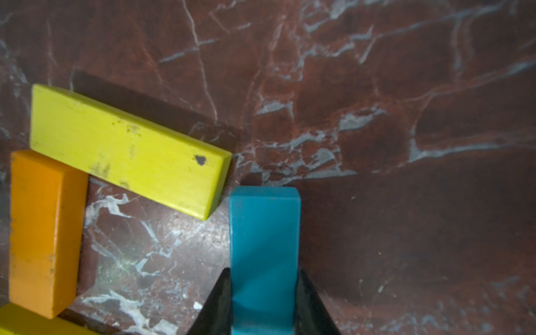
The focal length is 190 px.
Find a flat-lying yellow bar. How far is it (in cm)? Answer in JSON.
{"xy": [148, 158], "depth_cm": 8.0}
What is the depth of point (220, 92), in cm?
8.5
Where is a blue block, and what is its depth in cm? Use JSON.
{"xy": [265, 210], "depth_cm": 7.5}
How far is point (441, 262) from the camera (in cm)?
8.6
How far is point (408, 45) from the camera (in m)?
0.072
